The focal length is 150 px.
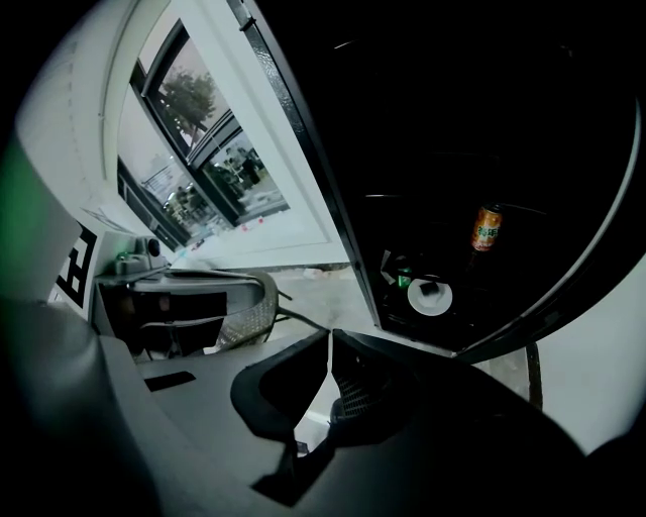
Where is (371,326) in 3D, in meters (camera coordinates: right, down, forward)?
(0.203, 0.339, 0.695)

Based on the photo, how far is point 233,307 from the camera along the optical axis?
11.0cm

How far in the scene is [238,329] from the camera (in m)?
0.52

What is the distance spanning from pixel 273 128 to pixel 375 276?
0.57 metres

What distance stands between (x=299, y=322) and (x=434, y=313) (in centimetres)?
72.1

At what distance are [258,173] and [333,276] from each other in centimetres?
88.1

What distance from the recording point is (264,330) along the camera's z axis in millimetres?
439

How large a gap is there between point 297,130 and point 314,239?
66.4 centimetres

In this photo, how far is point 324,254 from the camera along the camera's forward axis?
897 mm

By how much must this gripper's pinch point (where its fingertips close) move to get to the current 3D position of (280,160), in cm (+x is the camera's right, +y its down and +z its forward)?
(-17.9, -41.5, 39.2)

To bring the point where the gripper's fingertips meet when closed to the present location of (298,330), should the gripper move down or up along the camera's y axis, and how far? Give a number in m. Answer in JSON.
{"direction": "down", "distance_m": 0.377}

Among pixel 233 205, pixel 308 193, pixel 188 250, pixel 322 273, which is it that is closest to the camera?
pixel 308 193

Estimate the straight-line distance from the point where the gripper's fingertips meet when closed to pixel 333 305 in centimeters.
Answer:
78.0

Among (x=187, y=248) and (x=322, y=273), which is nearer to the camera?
(x=322, y=273)

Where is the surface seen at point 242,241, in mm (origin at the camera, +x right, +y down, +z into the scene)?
(-663, -117, 1064)

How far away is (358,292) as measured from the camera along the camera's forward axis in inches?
33.21

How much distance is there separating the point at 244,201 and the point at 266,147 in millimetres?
870

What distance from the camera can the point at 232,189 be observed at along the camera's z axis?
1089mm

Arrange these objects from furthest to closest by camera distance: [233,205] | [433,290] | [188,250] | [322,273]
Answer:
[188,250] → [233,205] → [322,273] → [433,290]

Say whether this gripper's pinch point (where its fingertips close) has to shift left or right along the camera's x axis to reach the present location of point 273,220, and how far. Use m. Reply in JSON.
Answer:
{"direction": "left", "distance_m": 0.389}

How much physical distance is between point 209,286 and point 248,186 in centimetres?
122.8

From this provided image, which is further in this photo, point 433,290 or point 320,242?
point 320,242

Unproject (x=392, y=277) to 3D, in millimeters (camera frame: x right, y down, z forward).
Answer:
(165, 53, 390)

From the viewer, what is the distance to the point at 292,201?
2.100 ft

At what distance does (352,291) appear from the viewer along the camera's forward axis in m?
0.86

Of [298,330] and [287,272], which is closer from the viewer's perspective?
[298,330]

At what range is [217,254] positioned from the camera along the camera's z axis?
4.174ft
